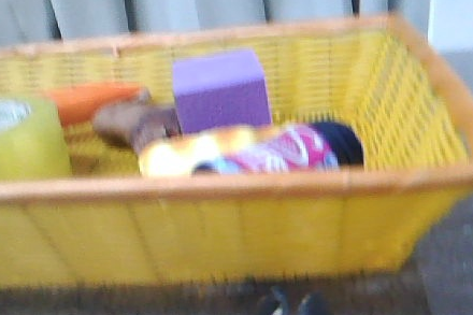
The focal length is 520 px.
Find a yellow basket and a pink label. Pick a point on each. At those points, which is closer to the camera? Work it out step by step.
Yellow basket: at (106, 226), depth ≈ 20.7 cm
Pink label: at (298, 148), depth ≈ 25.3 cm
Compare the depths: 20.7 < 25.3
Closer to the camera: yellow basket
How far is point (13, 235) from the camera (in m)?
0.215
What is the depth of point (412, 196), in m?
0.184
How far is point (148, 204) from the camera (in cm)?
19.4
